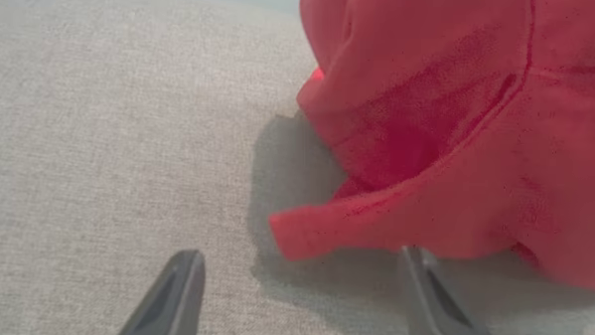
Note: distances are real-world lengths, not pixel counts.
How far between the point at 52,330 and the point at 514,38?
16.0cm

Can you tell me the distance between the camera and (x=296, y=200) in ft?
0.74

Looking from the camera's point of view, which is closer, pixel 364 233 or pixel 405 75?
pixel 405 75

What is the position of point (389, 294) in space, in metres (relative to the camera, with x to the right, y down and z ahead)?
(0.038, 0.053, 0.201)

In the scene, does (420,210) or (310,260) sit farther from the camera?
(310,260)

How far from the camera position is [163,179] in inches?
8.52

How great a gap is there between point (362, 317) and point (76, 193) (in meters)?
0.12

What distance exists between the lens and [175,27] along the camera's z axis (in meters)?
0.34

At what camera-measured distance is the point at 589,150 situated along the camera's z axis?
0.13m

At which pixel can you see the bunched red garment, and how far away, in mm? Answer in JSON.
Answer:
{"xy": [468, 67], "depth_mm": 133}

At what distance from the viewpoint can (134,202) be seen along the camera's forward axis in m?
0.20

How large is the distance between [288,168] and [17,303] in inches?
5.05

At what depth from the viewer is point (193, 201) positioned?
210 millimetres

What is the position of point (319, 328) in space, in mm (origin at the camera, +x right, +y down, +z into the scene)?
(8, 60, 182)

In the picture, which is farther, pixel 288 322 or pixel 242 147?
pixel 242 147

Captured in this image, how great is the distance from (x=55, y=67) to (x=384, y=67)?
194mm

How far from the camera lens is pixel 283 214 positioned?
0.19 meters

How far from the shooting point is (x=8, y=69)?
0.25 metres
